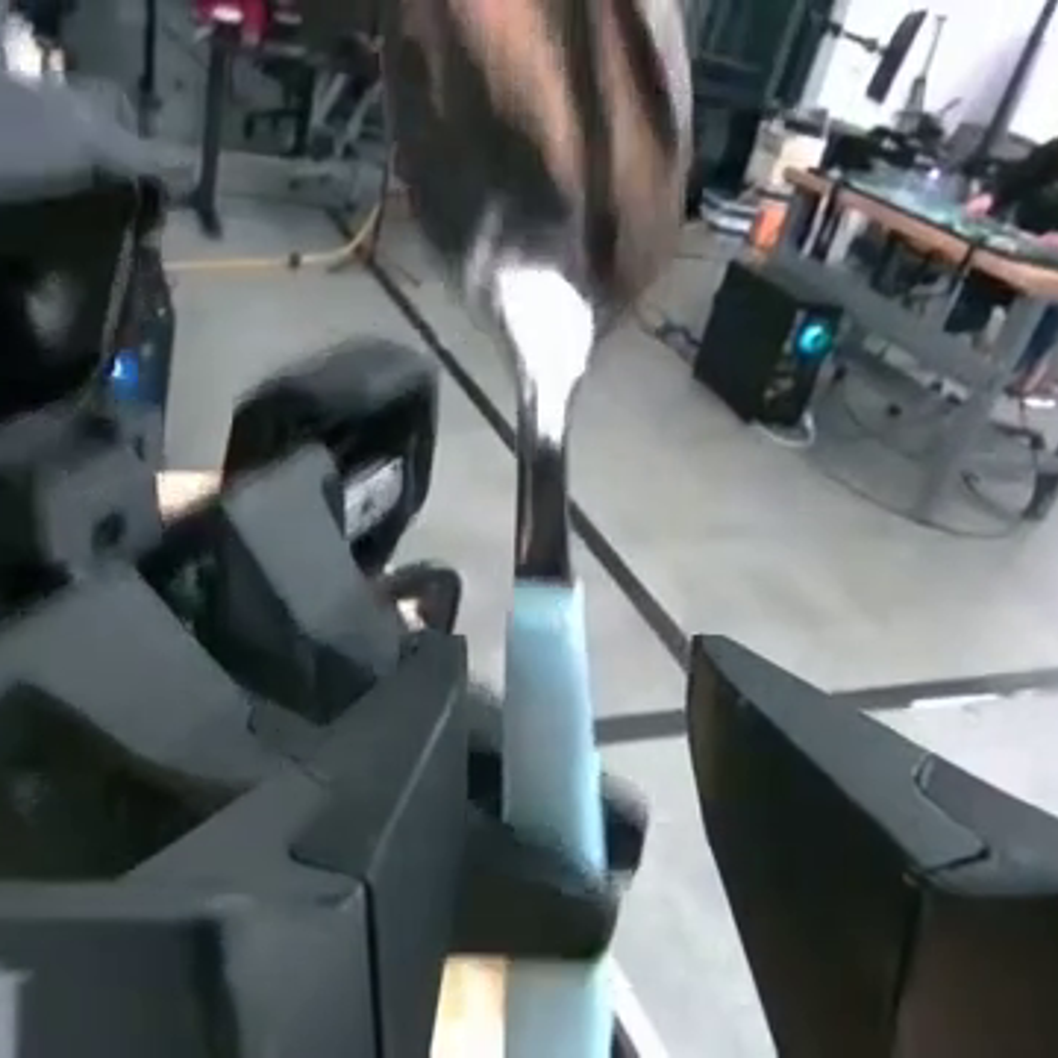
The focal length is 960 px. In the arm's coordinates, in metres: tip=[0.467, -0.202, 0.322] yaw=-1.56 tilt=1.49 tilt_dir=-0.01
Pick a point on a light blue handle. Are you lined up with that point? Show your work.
Light blue handle: at (551, 753)
Going straight down, the gripper lands at: (570, 778)
Gap right in the image ~ -0.003 m
Gap up in the image ~ 0.000 m
Image right, in the arm's axes = (cos(yaw), sin(yaw)) = (cos(-1.56), sin(-1.56)) = (0.011, -1.000)
Image up, in the arm's axes = (-sin(yaw), cos(yaw)) = (1.000, 0.011)
Move = gap right * image right + gap up * image up = -0.003 * (0.011, -1.000) + 0.000 * (1.000, 0.011) = (0.000, 0.003) m
Target = tip + move = (0.467, -0.202) + (0.000, 0.003) = (0.467, -0.199) m
Length of the move = sqrt(0.000**2 + 0.003**2) = 0.003 m
Lined up (within 0.02 m)? 0.003 < 0.02, so yes
